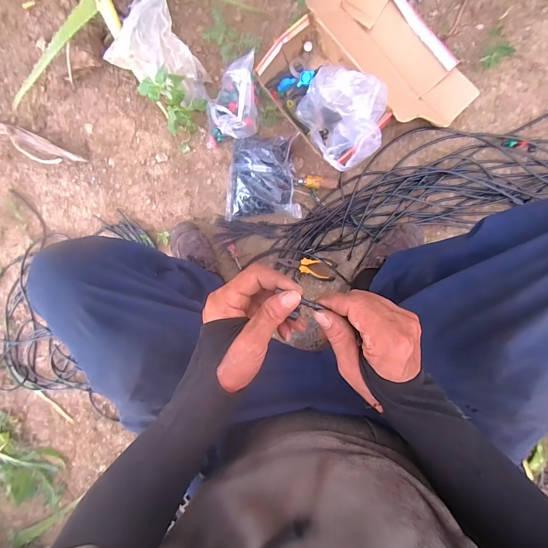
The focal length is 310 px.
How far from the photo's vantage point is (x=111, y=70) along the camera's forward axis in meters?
0.802

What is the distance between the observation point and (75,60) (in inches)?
29.50

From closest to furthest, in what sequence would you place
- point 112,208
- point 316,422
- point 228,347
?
point 228,347 < point 316,422 < point 112,208

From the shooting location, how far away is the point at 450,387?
1.181 feet

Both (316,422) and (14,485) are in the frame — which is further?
(14,485)

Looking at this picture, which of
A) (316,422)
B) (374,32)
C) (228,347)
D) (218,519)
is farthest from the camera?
(374,32)

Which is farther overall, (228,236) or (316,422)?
(228,236)

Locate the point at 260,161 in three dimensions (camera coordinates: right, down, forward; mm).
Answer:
(-33, -269, 732)

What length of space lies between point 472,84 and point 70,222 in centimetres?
105.6

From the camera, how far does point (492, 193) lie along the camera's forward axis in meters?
0.729

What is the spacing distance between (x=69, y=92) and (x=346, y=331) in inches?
38.14

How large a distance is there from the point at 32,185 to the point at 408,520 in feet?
3.502

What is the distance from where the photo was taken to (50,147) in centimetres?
81.1

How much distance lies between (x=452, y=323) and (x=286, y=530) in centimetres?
28.2

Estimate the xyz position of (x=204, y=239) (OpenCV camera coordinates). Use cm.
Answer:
(-17.6, -8.6, 77.3)

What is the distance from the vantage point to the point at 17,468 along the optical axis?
33.15 inches

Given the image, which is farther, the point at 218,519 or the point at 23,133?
the point at 23,133

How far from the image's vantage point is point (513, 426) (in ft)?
1.085

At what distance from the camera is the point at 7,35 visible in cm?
80.9

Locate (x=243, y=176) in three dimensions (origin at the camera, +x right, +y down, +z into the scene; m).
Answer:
(-0.073, -0.235, 0.738)

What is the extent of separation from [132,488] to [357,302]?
253 millimetres

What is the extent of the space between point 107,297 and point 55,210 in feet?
2.184

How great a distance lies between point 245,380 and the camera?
25.6 cm
